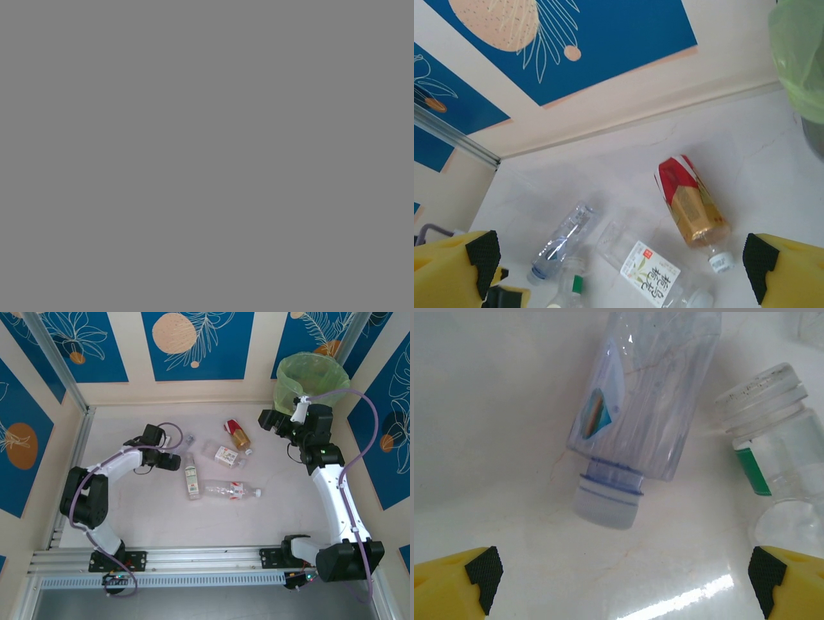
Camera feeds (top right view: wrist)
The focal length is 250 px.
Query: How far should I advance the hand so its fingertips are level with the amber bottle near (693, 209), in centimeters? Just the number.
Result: 21.6
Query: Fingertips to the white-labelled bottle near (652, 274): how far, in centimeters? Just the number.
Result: 29.5
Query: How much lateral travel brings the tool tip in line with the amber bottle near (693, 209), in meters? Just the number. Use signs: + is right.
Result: +0.103
